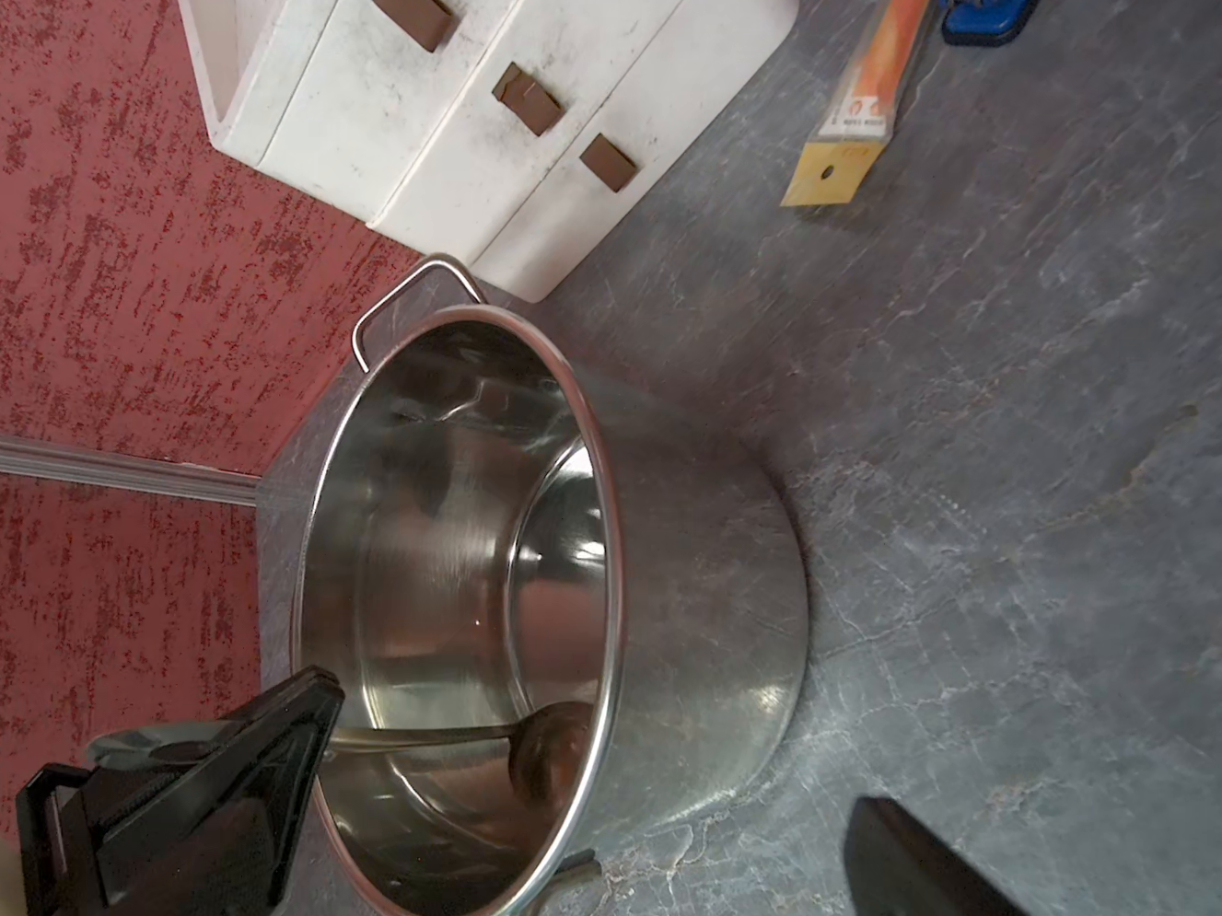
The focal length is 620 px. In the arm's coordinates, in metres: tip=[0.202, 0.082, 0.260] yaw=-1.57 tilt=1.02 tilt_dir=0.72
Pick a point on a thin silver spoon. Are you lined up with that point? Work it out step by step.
Thin silver spoon: at (545, 754)
Where the gripper would land if lowered vertically: (985, 719)
Error right in the picture ≈ -0.242 m
Error up in the picture ≈ -0.038 m
Picture right, in the arm's axes = (cos(yaw), sin(yaw)) = (cos(-1.57), sin(-1.57)) = (0.001, -1.000)
Picture up, in the arm's axes = (-sin(yaw), cos(yaw)) = (1.000, 0.001)
Move = error right · picture right + error up · picture up = -0.242 · (0.001, -1.000) + (-0.038) · (1.000, 0.001) = (-0.038, 0.242) m
Goal = tip + move = (0.202, 0.082) + (-0.038, 0.242) = (0.164, 0.324) m
Distance to move = √((-0.038)² + 0.242²) = 0.245 m
Lined up (within 0.02 m)? 0.245 ≥ 0.02, so no
